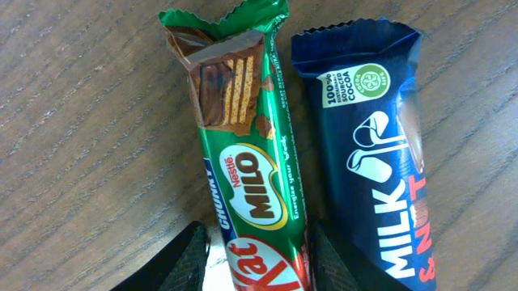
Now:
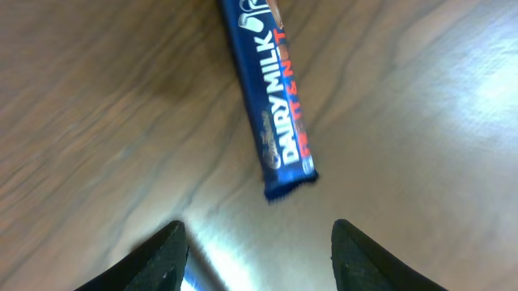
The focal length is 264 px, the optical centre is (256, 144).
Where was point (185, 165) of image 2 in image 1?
out of view
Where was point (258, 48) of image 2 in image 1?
[377, 208]
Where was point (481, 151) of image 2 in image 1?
out of view
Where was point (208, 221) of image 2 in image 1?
out of view
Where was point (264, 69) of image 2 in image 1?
[383, 243]
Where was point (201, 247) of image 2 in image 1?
out of view
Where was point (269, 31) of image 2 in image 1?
[402, 181]
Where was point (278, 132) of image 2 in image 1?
out of view
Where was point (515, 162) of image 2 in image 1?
out of view
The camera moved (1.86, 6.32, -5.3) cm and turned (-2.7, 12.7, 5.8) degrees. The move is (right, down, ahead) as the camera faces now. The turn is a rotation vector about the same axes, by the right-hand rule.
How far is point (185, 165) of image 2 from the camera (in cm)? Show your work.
Match in image 1: out of view, so can't triangulate
Depth ≈ 15.8 cm
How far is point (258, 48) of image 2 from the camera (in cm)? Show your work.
Match in image 1: (377, 208)
Lens distortion: small
Corrected for the turn = (377, 208) rotated by (2.7, -12.7, -5.8) degrees = (316, 182)
Parallax in y = 182 − 48 = 134 px
Pixels from centre = 182 − 144 = 38 px
Depth = (focal length × move down − pixels from centre × move ahead) / parallax = (264 × 6.32 − 38 × (-5.3)) / 134 = (1668.48 − (-201.4)) / 134 = 1869.88 / 134 = 14.0 cm
